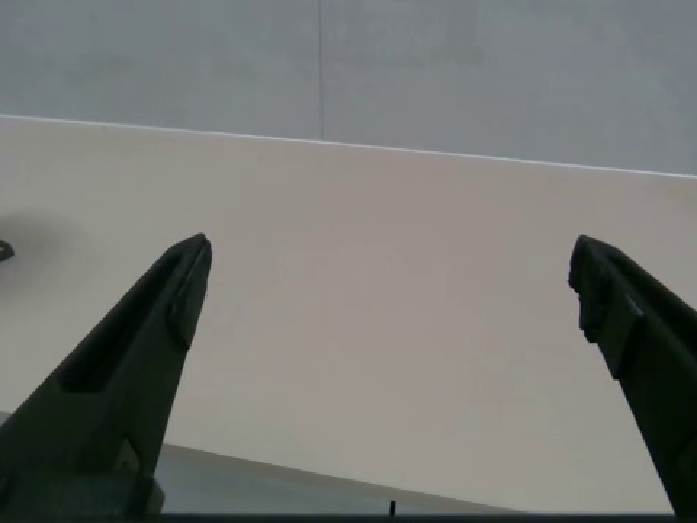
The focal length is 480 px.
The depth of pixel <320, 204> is 57 cm.
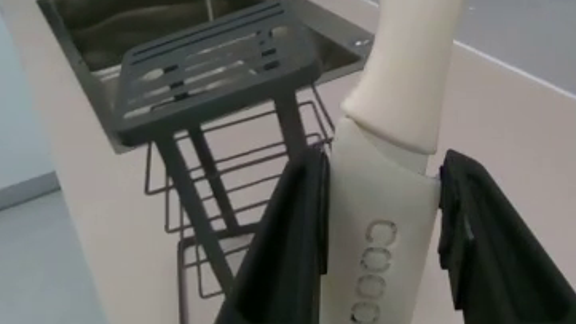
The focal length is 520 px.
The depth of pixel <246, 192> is 49 cm.
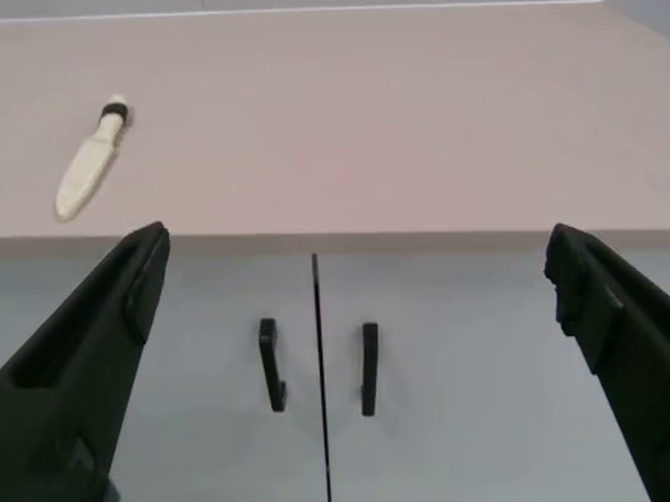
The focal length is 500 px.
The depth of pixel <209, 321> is 40 cm.
